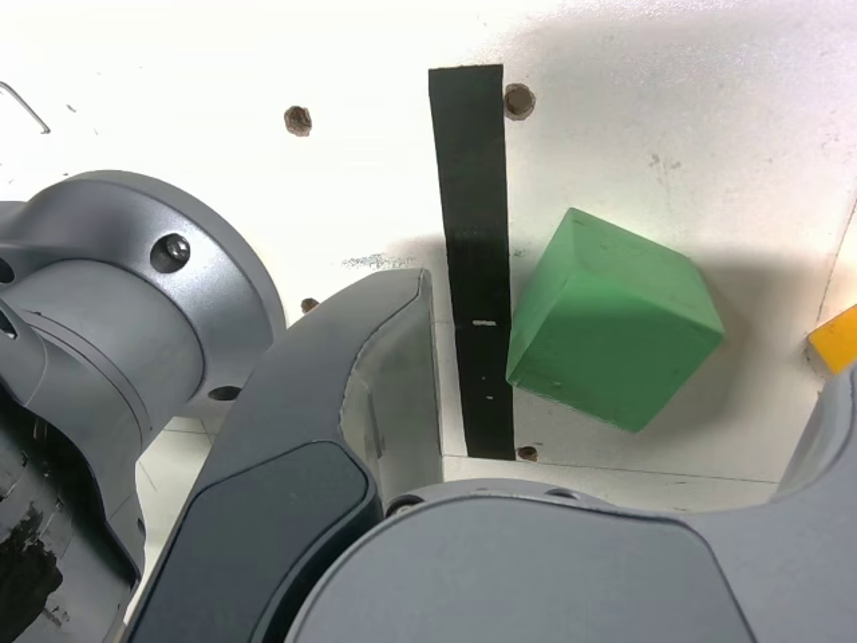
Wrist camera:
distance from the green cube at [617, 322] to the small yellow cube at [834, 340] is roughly 8.1cm
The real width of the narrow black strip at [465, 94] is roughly 1.9cm.
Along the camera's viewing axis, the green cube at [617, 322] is 12.4cm out.
